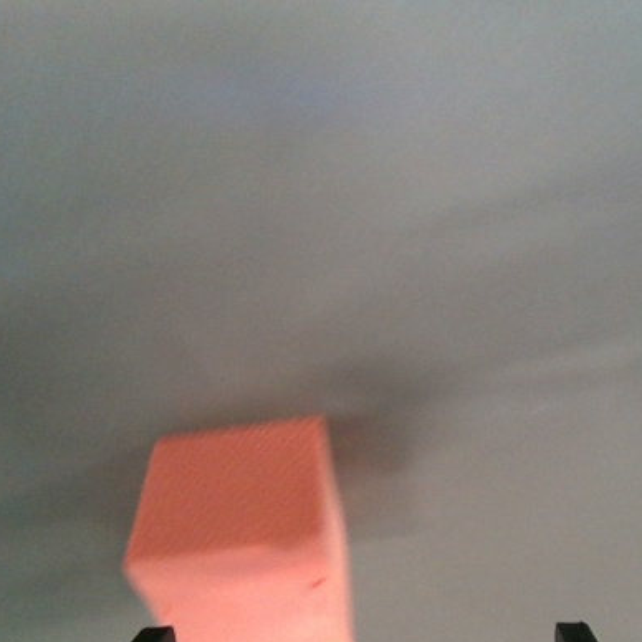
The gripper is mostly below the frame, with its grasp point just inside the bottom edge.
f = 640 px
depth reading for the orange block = 180 millimetres
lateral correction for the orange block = Left by 38 millimetres
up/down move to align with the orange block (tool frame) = Up by 17 millimetres
